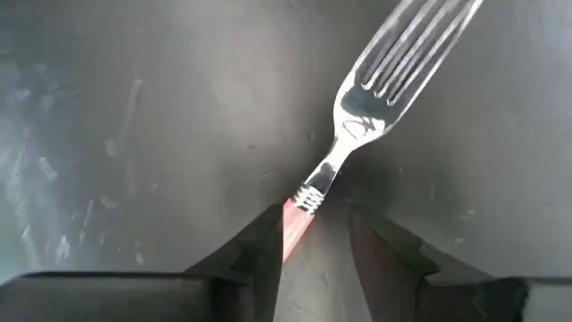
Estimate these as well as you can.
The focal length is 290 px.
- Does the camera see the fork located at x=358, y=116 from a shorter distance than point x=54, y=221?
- Yes
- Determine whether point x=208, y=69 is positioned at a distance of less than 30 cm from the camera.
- Yes
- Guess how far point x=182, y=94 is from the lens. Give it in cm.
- 13.3 cm
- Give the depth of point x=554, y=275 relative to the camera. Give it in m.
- 0.124 m
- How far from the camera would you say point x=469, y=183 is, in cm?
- 12.3 cm
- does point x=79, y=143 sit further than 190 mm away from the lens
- No
